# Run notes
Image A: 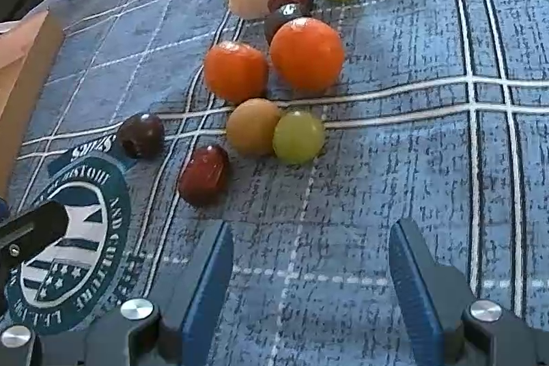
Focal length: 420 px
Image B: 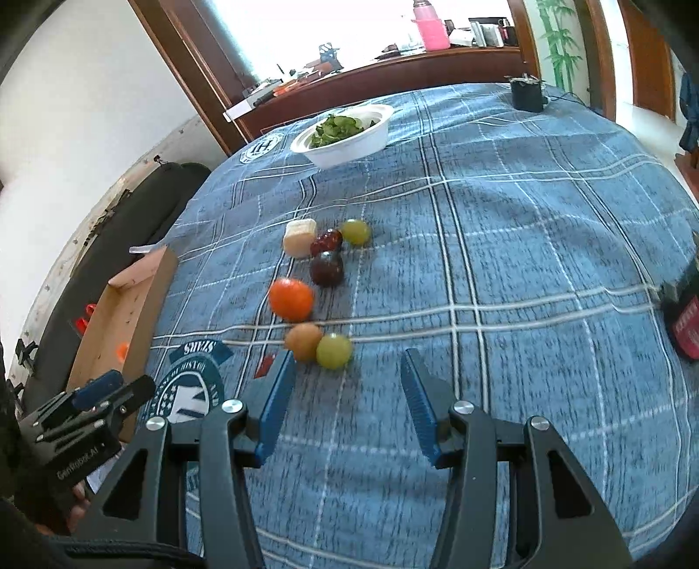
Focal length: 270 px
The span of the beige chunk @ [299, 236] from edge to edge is 2.8cm.
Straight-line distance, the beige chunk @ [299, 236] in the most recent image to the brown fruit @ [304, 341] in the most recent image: 10.6cm.
